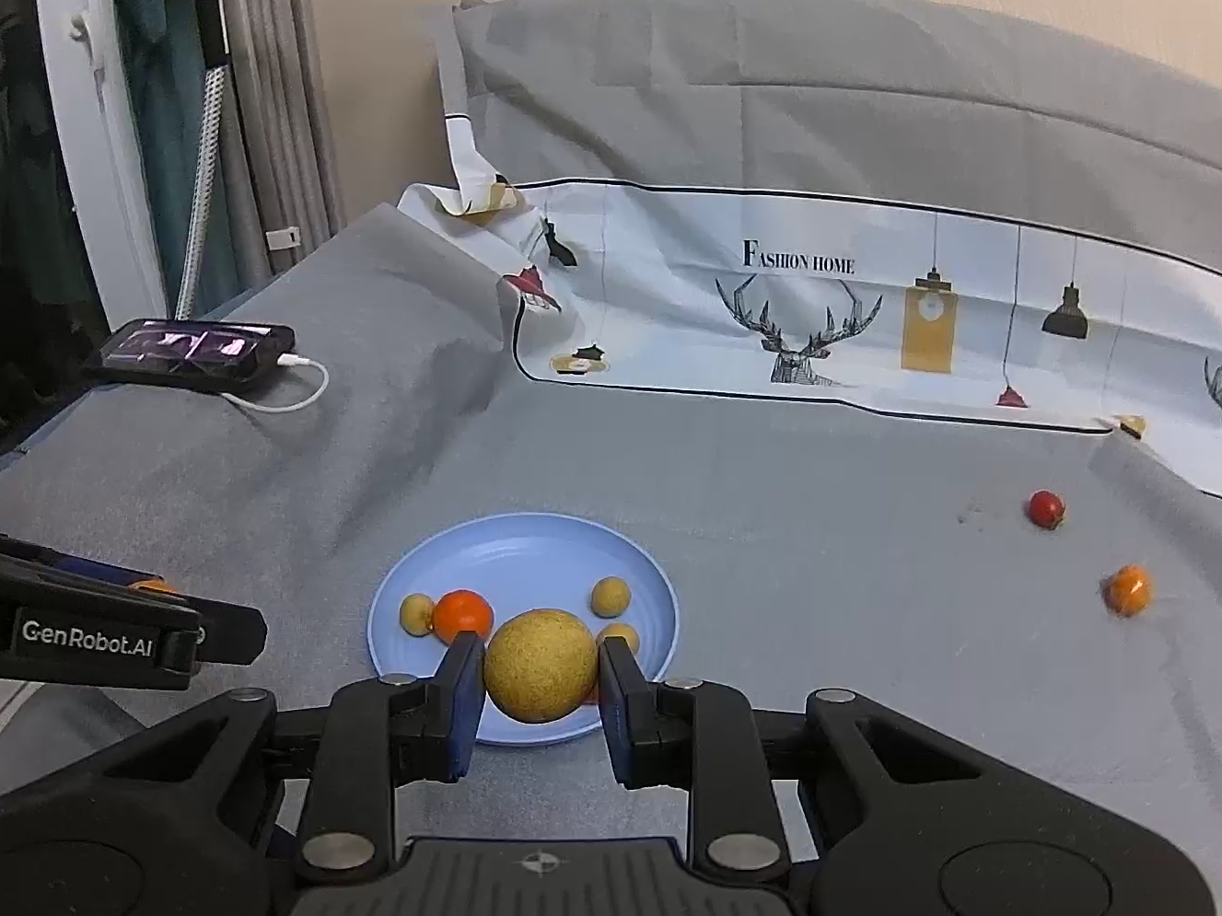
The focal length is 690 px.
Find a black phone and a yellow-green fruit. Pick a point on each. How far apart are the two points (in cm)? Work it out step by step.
Black phone: at (203, 355), depth ≈ 43.7 cm
Yellow-green fruit: at (541, 663), depth ≈ 12.6 cm
Difference across the image ≈ 27.1 cm
Depth difference = 43.7 − 12.6 = 31.1 cm
Total distance = √(difference across the image² + depth difference²) = √(27.1² + 31.1²) = 41.3 cm
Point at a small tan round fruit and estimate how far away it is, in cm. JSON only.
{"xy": [418, 609], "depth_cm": 43.8}
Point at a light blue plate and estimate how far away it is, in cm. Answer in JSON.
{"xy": [520, 560], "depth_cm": 49.7}
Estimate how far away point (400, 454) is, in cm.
53.7
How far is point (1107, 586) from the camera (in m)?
0.421
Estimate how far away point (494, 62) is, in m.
0.716
